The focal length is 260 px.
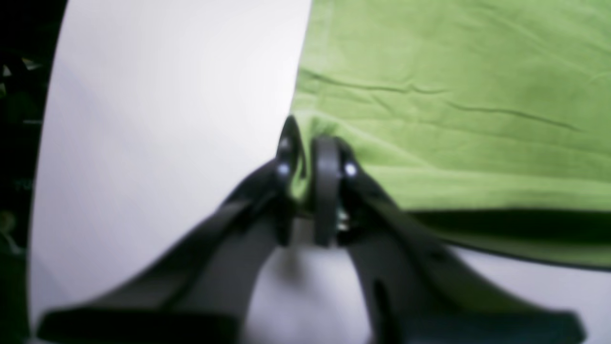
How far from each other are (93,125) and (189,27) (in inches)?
4.55

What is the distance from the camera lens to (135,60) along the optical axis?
0.219 m

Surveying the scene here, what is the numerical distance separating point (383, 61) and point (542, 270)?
18.5 centimetres

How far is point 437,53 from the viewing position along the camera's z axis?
19.9 centimetres

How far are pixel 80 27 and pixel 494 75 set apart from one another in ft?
1.148

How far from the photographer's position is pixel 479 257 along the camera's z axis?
7.04 inches

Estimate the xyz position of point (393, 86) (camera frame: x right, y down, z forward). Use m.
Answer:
(0.063, -0.068, 0.198)

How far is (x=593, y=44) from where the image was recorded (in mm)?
192

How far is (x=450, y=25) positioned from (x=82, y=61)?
0.308m

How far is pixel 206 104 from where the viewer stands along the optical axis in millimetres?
210

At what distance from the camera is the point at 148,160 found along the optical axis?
20.8 centimetres

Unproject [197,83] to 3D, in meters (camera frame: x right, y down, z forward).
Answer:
(-0.093, -0.075, 0.213)

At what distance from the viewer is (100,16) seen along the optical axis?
0.226 meters

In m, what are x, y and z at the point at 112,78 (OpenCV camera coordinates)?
(-0.168, -0.082, 0.218)

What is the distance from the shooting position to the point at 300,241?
0.625 feet

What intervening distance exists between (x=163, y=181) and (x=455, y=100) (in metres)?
0.234

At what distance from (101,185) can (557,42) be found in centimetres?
37.5

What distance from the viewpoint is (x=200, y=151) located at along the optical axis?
20.6cm
